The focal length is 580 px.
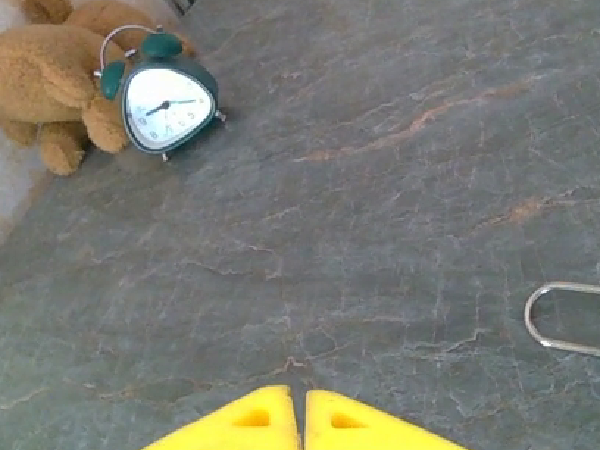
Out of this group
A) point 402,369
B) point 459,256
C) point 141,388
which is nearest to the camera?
point 402,369

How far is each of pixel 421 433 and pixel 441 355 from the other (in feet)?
0.70

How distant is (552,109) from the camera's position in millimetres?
335

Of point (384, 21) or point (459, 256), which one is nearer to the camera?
point (459, 256)

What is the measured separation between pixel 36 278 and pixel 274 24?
0.35 meters

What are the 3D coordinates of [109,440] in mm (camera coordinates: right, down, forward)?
(-119, 134, 363)

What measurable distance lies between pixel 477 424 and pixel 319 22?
1.362 feet

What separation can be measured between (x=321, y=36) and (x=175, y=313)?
293mm

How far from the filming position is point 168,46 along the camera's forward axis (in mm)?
490

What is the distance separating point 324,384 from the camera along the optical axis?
30.5 cm

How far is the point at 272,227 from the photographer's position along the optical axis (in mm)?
404

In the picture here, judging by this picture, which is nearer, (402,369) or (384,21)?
(402,369)

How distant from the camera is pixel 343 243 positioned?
14.11 inches

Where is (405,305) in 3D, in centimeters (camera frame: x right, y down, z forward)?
(5.6, 4.3, 30.8)

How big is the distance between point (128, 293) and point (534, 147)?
0.31 meters

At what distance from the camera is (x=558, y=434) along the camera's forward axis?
232 millimetres

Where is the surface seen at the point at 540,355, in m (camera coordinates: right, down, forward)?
(0.107, 0.058, 0.255)

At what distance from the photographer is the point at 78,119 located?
2.053ft

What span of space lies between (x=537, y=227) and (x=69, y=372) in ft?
1.10

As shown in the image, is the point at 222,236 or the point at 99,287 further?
the point at 99,287

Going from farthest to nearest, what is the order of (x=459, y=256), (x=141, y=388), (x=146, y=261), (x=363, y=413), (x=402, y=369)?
(x=146, y=261)
(x=141, y=388)
(x=459, y=256)
(x=402, y=369)
(x=363, y=413)

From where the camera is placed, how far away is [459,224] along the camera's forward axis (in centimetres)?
32.1

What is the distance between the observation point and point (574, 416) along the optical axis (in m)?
0.23
